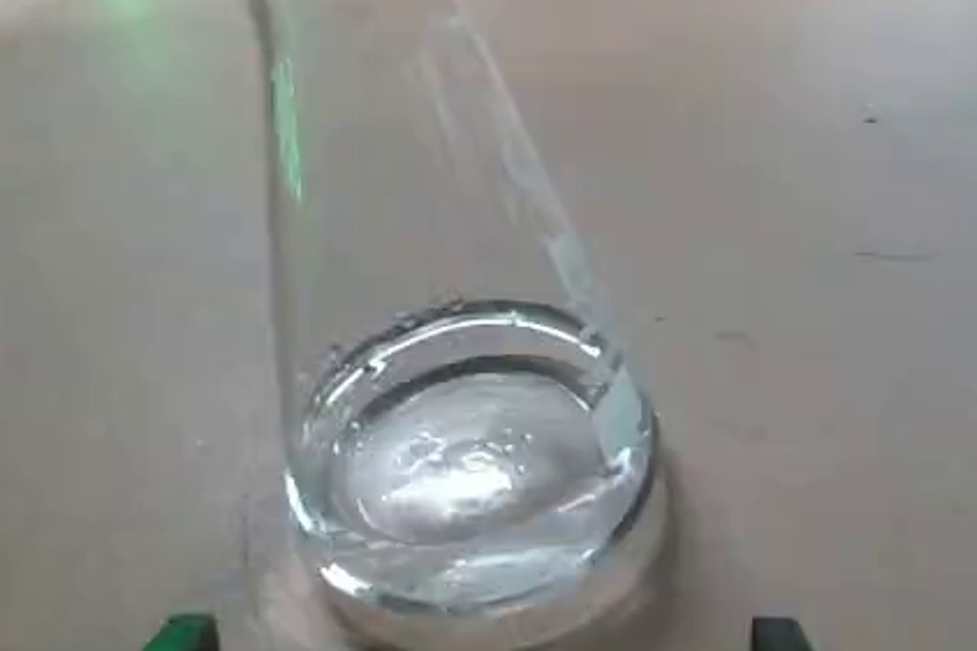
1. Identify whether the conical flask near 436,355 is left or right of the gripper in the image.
Left
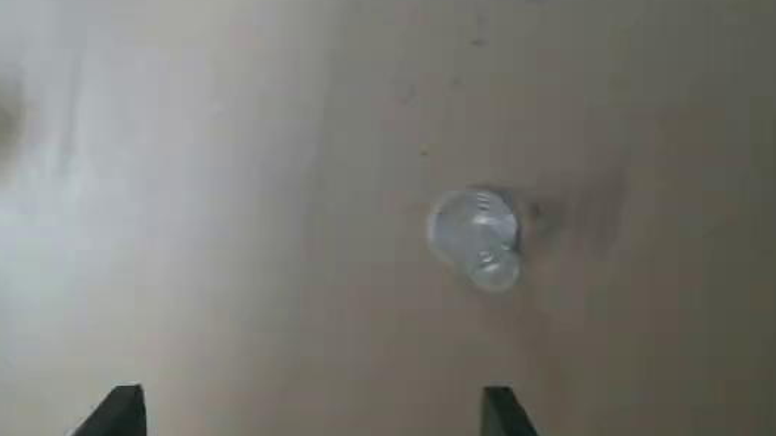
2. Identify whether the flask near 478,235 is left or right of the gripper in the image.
Right
